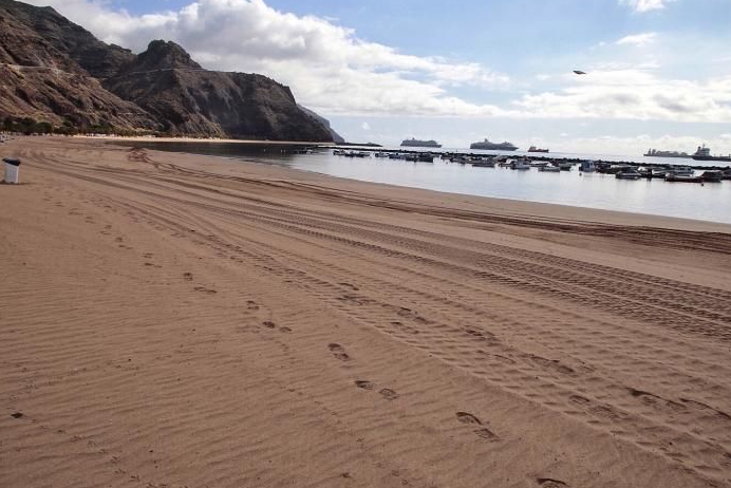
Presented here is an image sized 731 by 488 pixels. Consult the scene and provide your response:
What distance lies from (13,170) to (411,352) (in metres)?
18.4

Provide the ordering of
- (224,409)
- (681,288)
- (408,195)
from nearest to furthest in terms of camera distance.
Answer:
(224,409) → (681,288) → (408,195)

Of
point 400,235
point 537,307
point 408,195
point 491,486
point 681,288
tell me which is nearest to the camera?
point 491,486

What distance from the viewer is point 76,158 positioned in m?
38.1

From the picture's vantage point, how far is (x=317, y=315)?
689cm

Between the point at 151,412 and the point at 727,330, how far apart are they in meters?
7.88

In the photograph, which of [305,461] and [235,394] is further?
[235,394]

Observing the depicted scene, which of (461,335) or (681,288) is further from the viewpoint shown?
(681,288)

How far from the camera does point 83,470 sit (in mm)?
3371

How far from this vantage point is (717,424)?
4800 millimetres

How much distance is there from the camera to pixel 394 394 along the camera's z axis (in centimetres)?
487

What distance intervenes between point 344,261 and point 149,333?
199 inches

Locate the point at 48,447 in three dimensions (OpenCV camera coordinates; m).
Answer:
(-2.23, 1.42, 3.57)

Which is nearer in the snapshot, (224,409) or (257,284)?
(224,409)

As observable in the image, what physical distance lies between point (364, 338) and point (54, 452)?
3457mm

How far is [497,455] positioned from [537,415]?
2.71 feet

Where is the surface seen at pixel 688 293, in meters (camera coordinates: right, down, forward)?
(6.09, 0.90, 9.47)

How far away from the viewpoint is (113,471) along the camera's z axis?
340 cm

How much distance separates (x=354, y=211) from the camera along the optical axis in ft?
62.7

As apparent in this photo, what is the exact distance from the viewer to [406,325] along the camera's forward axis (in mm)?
6766

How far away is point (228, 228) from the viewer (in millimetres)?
13164

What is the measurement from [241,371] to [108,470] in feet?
5.65

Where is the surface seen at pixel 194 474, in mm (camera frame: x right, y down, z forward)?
(-1156, 1549, 3463)
